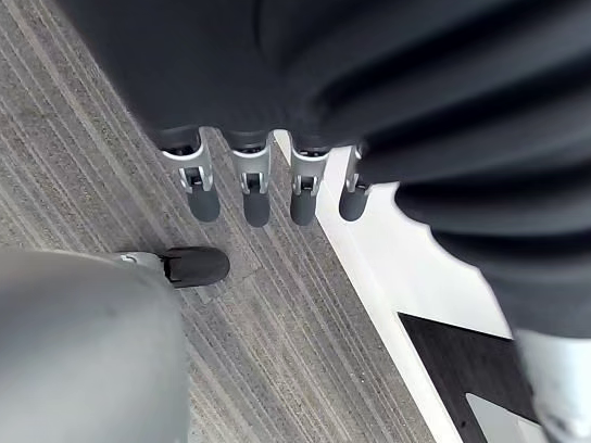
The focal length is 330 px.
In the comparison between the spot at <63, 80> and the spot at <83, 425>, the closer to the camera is the spot at <83, 425>.
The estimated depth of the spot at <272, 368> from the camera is 637 mm.
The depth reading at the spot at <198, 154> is 126 mm.
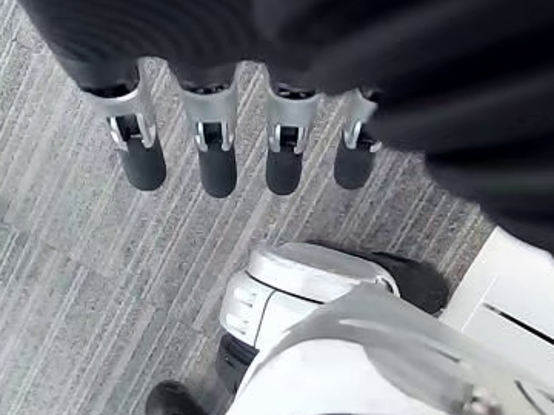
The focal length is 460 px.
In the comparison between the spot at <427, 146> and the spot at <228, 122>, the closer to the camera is the spot at <427, 146>.
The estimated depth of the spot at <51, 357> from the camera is 669 mm.
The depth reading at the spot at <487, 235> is 564 mm.
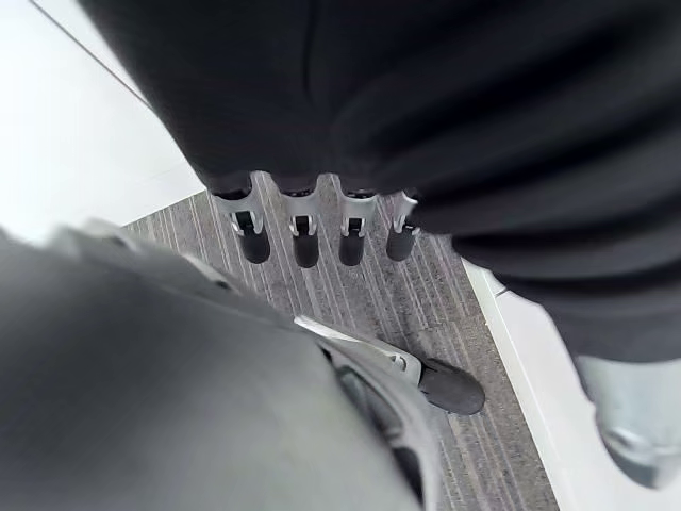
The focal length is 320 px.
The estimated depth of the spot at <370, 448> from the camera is 86 mm.
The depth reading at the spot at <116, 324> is 70 mm.
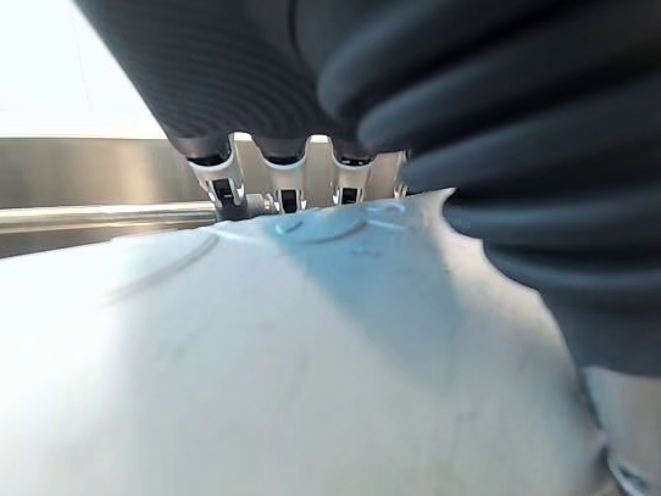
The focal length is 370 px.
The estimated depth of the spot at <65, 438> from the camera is 69 mm.
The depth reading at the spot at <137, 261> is 89 mm.
